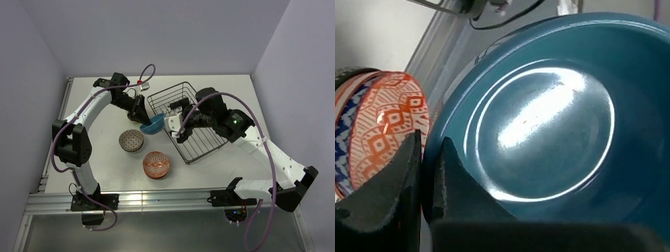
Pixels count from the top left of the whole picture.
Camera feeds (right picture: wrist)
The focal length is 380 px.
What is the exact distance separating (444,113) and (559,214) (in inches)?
3.43

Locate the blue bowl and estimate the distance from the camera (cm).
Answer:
[596,127], 18.3 cm

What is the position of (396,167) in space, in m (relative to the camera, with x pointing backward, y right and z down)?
(-0.104, -0.029, 0.011)

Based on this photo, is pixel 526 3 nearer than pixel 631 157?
No

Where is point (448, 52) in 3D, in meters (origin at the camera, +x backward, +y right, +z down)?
(-0.521, -0.075, -0.102)

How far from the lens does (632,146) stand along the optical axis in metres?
0.185

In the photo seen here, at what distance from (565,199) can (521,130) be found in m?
0.041

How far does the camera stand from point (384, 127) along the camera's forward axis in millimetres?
288

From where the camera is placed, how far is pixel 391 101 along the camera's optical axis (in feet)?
0.973

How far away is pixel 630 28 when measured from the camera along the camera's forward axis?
0.137 meters

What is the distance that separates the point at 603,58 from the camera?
0.163 m

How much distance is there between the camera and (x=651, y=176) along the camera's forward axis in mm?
183

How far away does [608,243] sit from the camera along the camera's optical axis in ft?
0.110

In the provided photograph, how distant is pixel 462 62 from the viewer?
56.8 centimetres

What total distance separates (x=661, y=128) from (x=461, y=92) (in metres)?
0.099

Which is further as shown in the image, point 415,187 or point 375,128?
point 375,128

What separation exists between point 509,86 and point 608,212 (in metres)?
0.074

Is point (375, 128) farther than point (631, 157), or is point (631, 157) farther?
point (375, 128)
